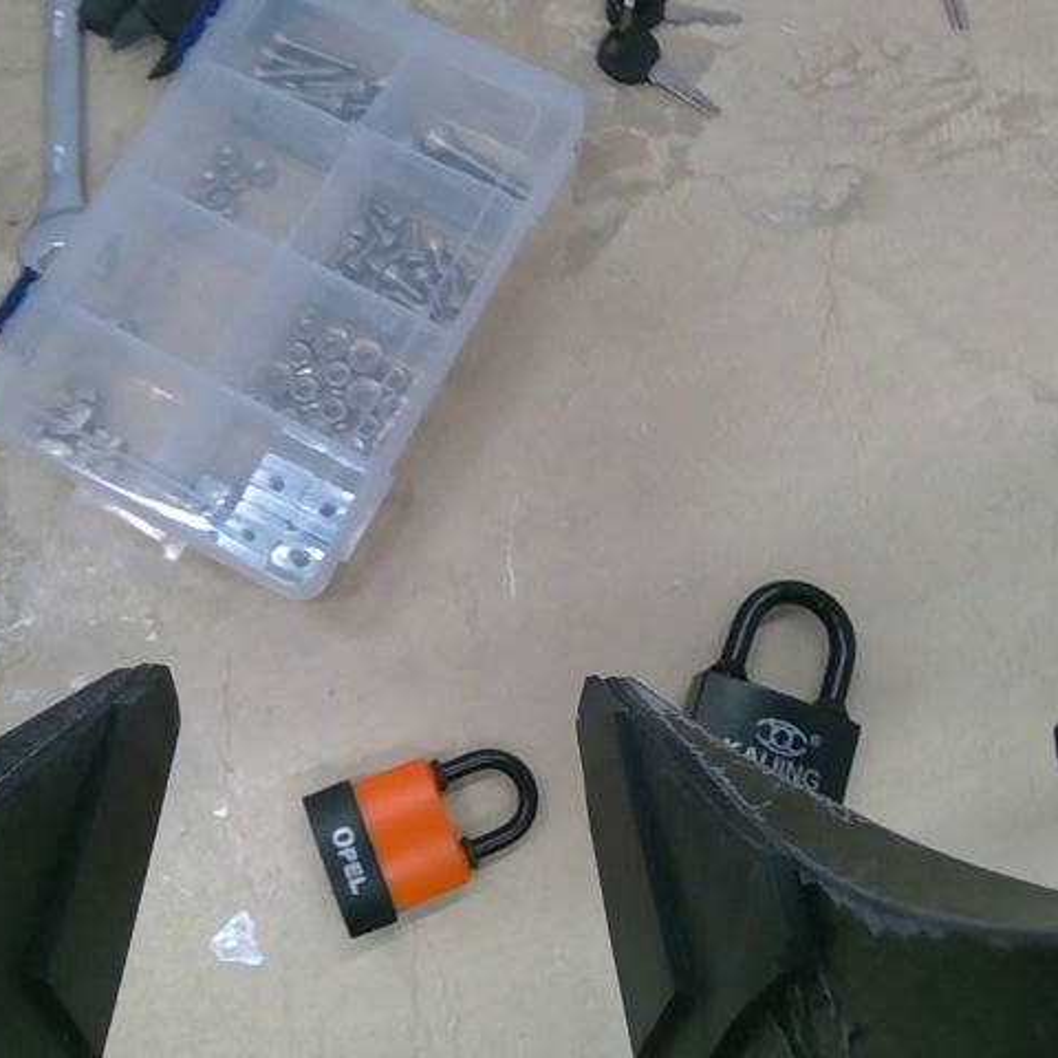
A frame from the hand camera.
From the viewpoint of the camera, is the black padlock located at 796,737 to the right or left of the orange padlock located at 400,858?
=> Right
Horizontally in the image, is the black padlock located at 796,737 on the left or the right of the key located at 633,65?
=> Right
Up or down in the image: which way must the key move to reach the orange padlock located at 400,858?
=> Down
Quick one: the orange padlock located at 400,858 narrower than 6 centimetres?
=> Yep
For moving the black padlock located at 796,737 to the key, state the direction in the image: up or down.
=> Up
